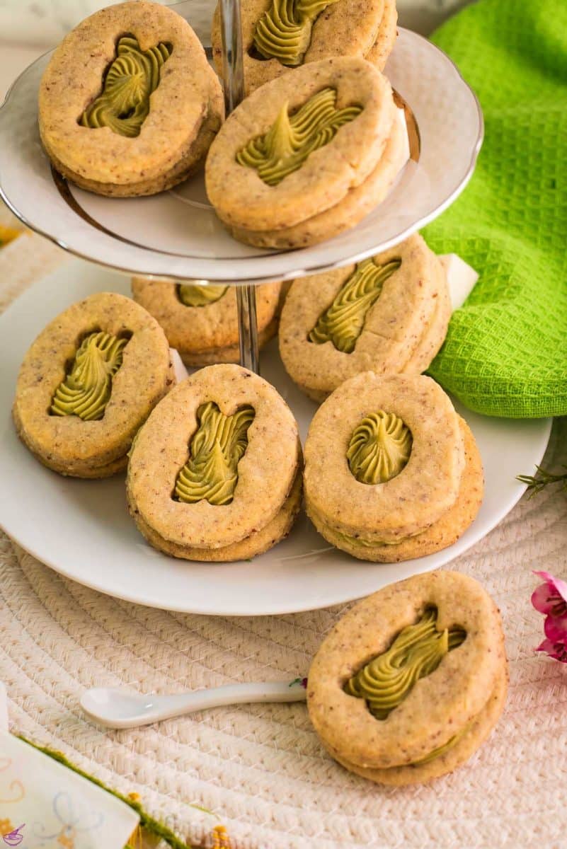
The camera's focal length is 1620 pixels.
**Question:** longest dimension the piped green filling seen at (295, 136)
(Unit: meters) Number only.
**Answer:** 0.041

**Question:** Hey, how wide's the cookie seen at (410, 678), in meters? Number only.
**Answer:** 0.061

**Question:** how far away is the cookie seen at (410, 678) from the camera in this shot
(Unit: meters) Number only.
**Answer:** 0.527

